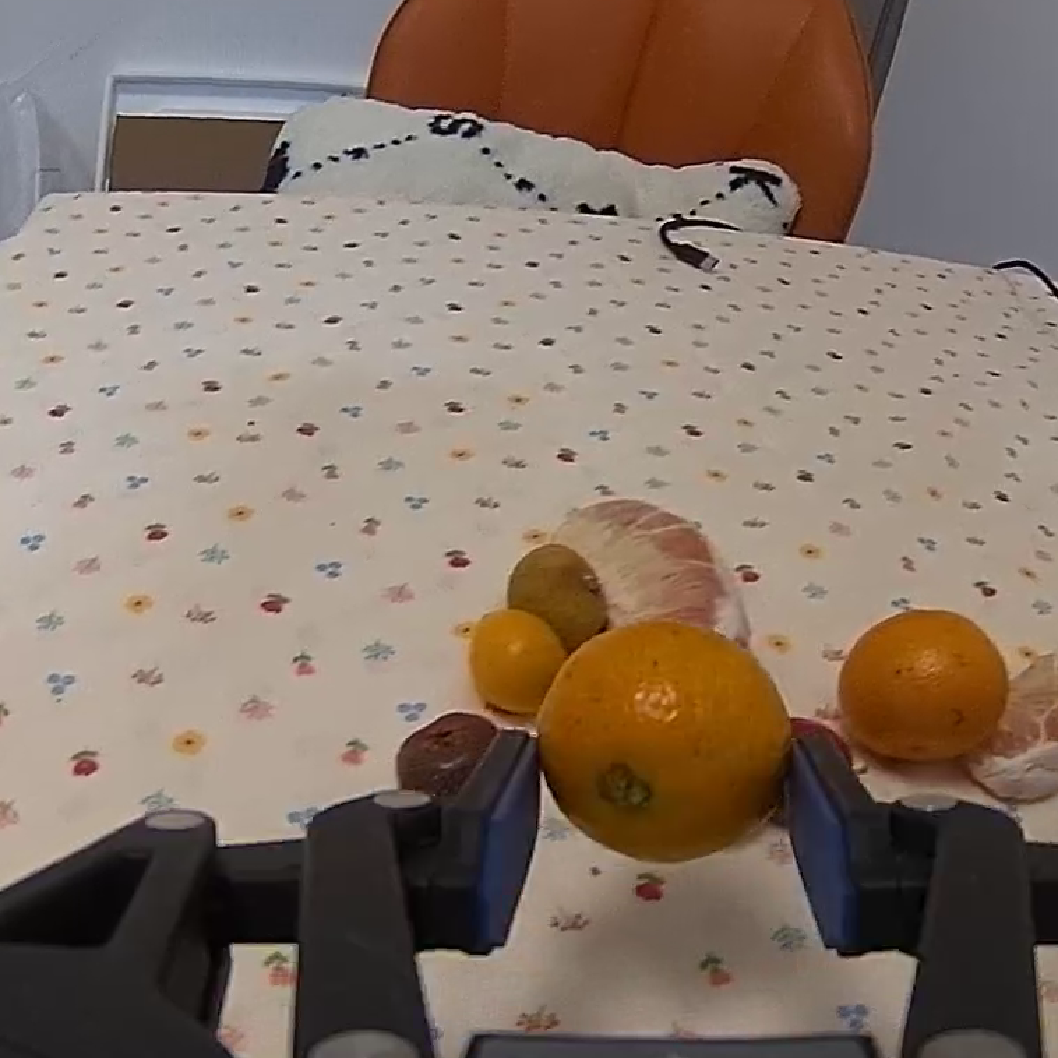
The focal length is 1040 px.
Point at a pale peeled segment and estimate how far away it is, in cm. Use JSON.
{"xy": [653, 563], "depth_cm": 29.2}
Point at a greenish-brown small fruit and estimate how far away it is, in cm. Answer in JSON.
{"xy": [553, 581], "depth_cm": 26.7}
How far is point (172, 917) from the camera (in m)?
0.075
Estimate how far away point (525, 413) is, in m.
0.376
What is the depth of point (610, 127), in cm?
98.4
